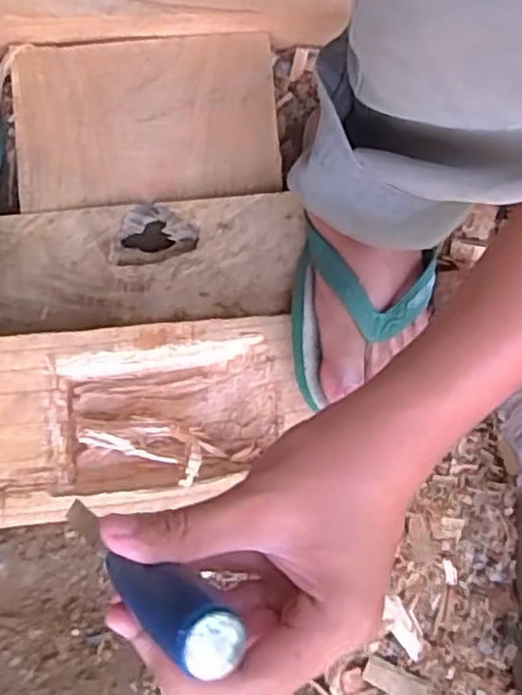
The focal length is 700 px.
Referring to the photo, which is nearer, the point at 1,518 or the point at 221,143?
the point at 1,518

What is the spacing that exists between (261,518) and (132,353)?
0.220 m

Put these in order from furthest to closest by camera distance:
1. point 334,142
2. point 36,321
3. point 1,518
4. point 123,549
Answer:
point 36,321, point 1,518, point 334,142, point 123,549

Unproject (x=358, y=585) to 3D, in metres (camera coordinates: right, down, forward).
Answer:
(0.036, 0.088, 0.266)

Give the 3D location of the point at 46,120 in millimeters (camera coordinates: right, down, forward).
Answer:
(-156, -165, 508)

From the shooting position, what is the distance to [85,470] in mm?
465

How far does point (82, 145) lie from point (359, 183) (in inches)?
10.04

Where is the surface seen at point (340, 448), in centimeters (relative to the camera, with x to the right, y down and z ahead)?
(3.1, 3.9, 27.7)

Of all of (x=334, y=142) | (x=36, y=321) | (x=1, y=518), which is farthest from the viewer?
(x=36, y=321)

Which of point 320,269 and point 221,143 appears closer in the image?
point 320,269

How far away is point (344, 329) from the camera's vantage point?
1.429ft

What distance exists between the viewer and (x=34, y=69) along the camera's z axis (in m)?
0.508

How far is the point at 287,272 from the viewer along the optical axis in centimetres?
49.5

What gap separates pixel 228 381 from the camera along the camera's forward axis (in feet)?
1.592

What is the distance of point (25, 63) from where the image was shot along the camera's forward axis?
50.6 cm

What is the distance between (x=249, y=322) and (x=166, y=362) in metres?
0.062

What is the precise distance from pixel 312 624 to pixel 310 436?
0.069m

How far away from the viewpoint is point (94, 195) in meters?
0.511

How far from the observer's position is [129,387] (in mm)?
480

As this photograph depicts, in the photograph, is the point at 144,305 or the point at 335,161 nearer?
the point at 335,161

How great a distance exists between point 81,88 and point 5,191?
9.4 centimetres

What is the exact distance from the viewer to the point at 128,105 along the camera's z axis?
0.516m

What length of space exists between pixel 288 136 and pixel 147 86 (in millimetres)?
114
